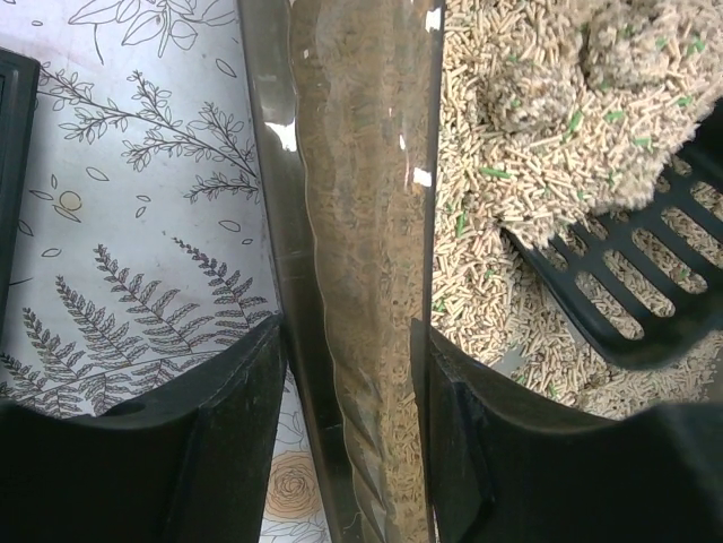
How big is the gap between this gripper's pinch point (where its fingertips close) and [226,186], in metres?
0.076

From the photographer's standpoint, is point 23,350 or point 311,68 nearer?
point 311,68

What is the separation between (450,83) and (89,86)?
0.134 m

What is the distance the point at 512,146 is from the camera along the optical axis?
0.183 metres

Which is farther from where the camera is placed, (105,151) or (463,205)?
(463,205)

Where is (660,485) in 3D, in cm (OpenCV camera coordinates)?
(2.4, 1.6, 3.4)

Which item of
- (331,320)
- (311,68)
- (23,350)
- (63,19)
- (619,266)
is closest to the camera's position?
(311,68)

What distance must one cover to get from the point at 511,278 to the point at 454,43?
101 mm

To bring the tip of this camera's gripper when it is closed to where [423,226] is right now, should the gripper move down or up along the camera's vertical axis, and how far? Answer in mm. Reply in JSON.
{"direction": "up", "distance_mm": 28}

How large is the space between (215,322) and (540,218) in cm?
14.6

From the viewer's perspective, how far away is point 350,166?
8.8 cm

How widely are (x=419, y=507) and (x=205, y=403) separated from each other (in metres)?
0.070

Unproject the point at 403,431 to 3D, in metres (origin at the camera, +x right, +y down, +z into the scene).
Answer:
(0.013, 0.038, 0.109)

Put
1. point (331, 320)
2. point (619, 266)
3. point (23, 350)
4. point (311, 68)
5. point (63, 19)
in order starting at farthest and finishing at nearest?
point (619, 266) → point (23, 350) → point (63, 19) → point (331, 320) → point (311, 68)

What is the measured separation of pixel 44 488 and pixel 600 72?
217mm

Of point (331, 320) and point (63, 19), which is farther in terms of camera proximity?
point (63, 19)

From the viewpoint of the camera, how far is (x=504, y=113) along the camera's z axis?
0.177 m

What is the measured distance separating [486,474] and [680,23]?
21.0 centimetres

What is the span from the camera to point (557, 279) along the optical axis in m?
0.188

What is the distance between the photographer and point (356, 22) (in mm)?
76

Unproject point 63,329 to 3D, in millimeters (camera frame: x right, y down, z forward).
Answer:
(-115, 21, 174)

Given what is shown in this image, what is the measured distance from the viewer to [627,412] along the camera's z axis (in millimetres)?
237

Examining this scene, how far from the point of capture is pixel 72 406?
182mm

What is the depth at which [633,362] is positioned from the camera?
165 millimetres

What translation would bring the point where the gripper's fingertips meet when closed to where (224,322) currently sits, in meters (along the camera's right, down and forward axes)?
(-0.053, 0.002, 0.038)

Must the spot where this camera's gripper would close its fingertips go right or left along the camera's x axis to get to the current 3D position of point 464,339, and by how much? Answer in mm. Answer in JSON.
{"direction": "right", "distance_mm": 53}

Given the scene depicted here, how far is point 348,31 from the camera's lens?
7.7 cm
